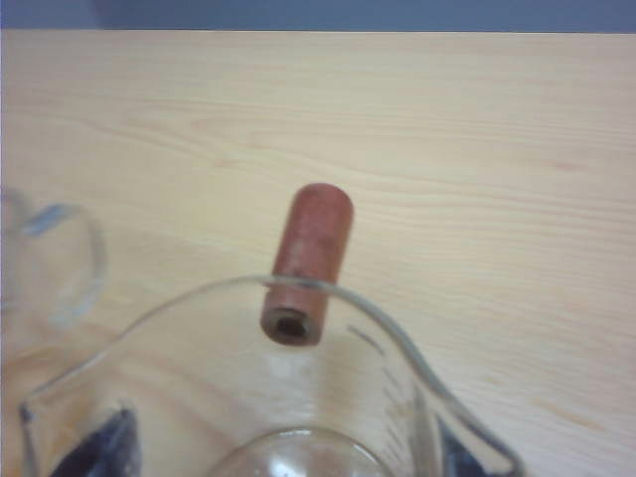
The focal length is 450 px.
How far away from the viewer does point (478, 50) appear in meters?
0.323

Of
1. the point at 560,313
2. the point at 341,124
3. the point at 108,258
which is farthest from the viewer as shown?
the point at 341,124

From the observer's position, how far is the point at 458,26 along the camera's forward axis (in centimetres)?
38.5

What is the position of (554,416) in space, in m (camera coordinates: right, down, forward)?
(0.058, 0.046, 0.115)

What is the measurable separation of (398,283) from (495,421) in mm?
55

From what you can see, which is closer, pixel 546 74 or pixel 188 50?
pixel 546 74

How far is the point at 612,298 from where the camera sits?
14.1 cm

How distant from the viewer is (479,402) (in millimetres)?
121

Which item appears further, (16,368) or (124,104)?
(124,104)

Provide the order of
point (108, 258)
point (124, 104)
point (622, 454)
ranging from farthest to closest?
point (124, 104) > point (108, 258) > point (622, 454)

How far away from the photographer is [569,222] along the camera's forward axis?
0.171 meters

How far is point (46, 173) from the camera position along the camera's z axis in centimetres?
26.3

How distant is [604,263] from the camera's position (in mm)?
152

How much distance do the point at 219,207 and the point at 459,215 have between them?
10.8cm

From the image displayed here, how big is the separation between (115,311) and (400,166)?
0.455 ft

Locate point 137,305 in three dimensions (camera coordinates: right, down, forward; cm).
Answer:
(-6.8, 2.5, 16.7)

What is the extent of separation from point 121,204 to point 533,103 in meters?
0.224

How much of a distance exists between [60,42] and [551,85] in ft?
1.732

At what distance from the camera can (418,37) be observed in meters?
0.363

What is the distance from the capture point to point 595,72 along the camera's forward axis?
26.9cm

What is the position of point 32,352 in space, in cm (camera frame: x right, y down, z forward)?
(-10.0, 4.0, 15.5)

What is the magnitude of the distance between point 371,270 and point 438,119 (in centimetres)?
12.3

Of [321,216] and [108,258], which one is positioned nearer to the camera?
[321,216]
